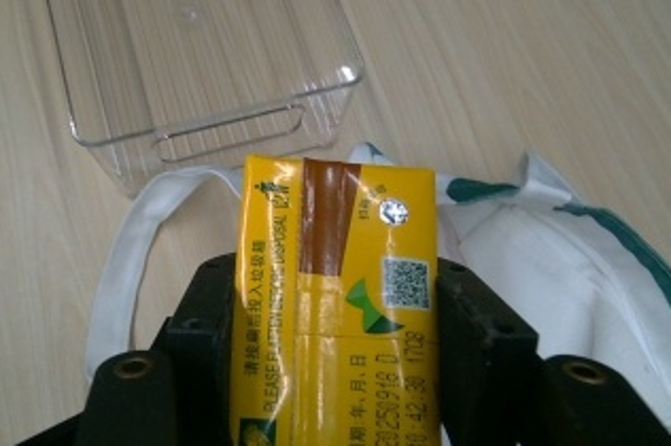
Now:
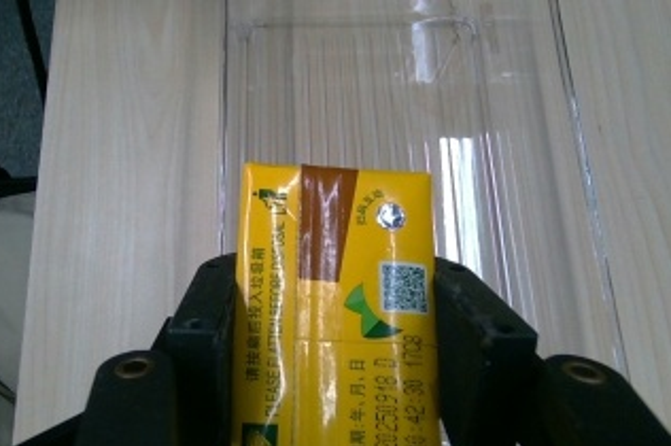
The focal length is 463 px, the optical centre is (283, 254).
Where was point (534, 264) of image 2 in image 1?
[319, 32]
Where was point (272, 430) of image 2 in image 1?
moved
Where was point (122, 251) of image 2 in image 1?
out of view
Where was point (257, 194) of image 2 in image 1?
moved
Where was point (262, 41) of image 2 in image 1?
out of view
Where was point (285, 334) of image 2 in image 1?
moved
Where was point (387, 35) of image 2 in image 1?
out of view
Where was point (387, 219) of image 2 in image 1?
moved
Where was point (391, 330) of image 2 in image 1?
moved
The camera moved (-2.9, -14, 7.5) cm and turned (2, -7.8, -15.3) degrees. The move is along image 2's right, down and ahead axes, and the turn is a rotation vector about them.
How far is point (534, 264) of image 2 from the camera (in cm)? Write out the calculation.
In image 1: (319, 32)
Lens distortion: small
Without the rotation = (319, 32) rotated by (-2, 7.8, 15.3) degrees = (438, 71)
Shift in y = 71 - 264 = -193 px
Pixels from centre = 71 - 254 = -183 px
Depth = (focal length * move down - pixels from centre * move ahead) / shift = (463 * (-14) - (-183) * 7.5) / (-193) = (-6482 - (-1372.5)) / (-193) = -5109.5 / (-193) = 26.5 cm
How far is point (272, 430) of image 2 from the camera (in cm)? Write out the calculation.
In image 1: it moved, so can't triangulate
Depth by eye: about 7.2 cm
